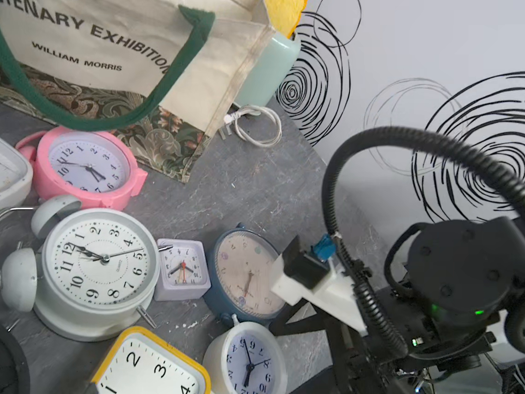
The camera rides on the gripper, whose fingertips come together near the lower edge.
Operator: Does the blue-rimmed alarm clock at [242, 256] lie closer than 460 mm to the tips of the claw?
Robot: yes
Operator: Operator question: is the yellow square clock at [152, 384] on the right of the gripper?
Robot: no
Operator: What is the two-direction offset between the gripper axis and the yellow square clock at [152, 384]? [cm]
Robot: 8.1 cm left and 16.0 cm down
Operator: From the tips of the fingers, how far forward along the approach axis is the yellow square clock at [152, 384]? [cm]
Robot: 12.1 cm
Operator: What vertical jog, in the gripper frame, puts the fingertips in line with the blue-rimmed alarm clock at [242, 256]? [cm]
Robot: 14.3 cm down
